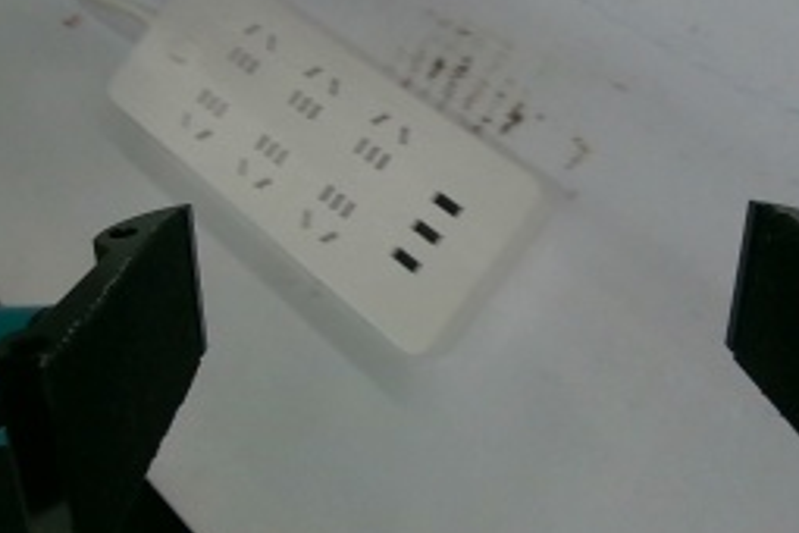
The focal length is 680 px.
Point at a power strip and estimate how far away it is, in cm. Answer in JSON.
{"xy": [327, 145], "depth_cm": 29.9}
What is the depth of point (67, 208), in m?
0.374
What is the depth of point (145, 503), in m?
0.321
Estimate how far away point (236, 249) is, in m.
0.335
